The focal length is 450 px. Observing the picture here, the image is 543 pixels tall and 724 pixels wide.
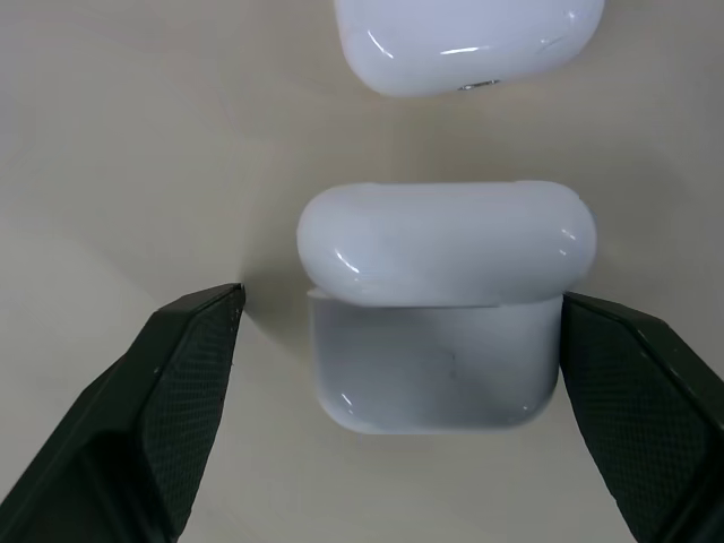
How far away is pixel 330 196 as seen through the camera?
0.076 metres

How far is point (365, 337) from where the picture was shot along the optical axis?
0.086m

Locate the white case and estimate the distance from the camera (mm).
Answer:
[436, 307], 79 mm

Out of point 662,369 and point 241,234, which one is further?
point 241,234

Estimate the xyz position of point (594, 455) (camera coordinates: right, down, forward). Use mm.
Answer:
(42, 33, 80)

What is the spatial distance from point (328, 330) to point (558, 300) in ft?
0.143

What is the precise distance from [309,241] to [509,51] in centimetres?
4.6

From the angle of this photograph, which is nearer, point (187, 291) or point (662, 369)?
point (662, 369)

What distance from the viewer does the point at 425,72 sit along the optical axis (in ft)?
0.251

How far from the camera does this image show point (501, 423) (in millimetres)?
86

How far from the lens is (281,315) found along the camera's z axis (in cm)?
10.2

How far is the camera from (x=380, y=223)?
0.072 meters

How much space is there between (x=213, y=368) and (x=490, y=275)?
52 mm

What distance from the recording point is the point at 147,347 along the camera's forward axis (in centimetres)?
6.5

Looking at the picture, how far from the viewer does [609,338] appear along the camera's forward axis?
0.239 feet

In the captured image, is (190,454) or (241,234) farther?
(241,234)

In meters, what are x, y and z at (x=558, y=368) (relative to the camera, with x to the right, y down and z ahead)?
(0.039, 0.019, 0.089)

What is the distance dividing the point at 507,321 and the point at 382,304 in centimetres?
2.3
